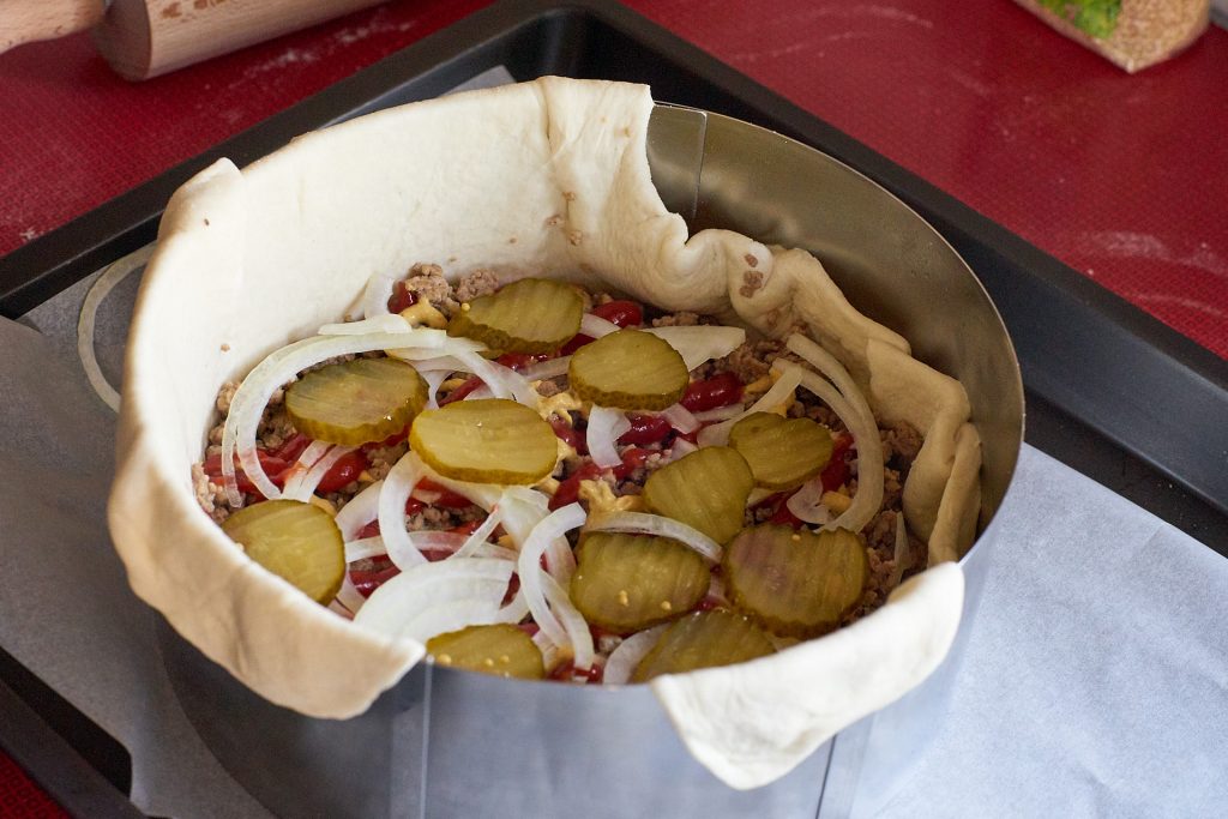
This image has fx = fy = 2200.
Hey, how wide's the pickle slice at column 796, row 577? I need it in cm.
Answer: 3.9
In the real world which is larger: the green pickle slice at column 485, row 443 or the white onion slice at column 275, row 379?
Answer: white onion slice
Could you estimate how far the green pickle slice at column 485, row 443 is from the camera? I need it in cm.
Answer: 62.4
